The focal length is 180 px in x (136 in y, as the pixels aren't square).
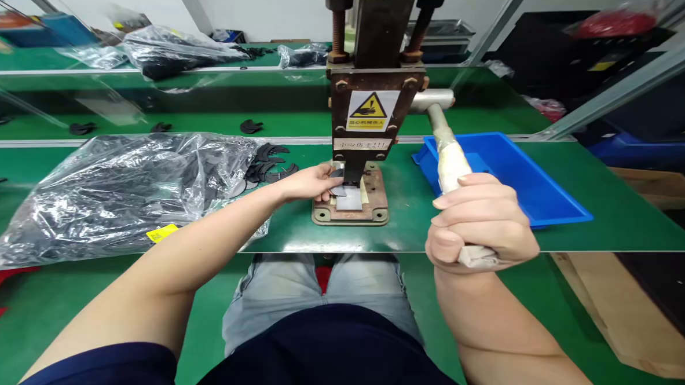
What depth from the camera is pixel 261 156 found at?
0.51 meters

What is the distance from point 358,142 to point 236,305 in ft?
1.73

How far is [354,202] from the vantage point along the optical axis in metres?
0.38

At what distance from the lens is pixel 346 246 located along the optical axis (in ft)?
1.25

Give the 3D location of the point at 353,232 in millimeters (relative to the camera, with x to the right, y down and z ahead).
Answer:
(22, 116, 398)

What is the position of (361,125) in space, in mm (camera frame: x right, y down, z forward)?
(20, -99, 210)

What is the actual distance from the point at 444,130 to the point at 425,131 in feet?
3.00

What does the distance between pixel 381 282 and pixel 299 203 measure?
34.1 centimetres

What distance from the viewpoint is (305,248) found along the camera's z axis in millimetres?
369

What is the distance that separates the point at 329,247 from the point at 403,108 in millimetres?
332

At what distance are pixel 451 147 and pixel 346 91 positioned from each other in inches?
5.10

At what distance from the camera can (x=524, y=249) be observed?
0.14 metres

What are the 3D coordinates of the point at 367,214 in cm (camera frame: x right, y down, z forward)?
(5.1, 6.2, 38.4)

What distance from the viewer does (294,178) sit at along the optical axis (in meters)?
0.31

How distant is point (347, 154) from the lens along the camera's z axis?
267 millimetres

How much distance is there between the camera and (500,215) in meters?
0.14

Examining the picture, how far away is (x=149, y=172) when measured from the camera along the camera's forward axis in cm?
43.2

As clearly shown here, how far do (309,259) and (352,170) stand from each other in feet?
1.40
